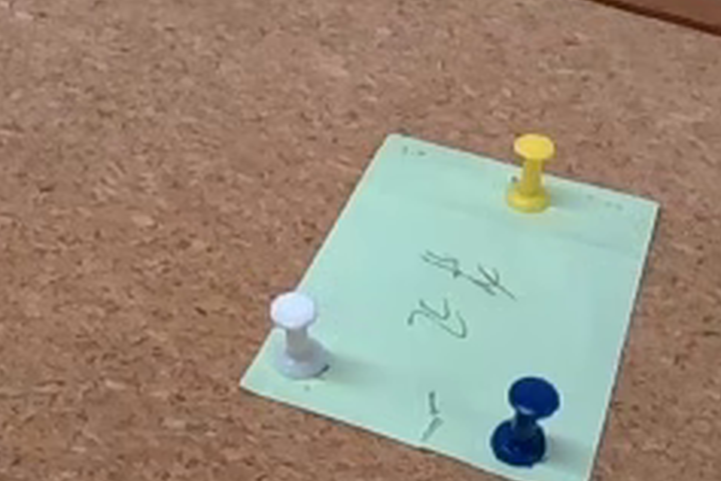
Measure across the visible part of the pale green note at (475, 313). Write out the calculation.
True size ≈ 5.0 cm
Opposite edges: (307, 269), (622, 352)
Size in pixels = √((622 - 307)² + (352 - 269)²) = 326 px
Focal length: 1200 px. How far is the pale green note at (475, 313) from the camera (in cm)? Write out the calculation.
Distance = focal length · true size / size in pixels = 1200 · 5.0 / 326 = 18.4 cm
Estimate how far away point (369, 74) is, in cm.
24.1
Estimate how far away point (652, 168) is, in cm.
22.1
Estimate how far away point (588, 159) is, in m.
0.223
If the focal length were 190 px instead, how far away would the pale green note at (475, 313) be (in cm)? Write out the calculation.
Distance = focal length · true size / size in pixels = 190 · 5.0 / 326 = 2.9 cm
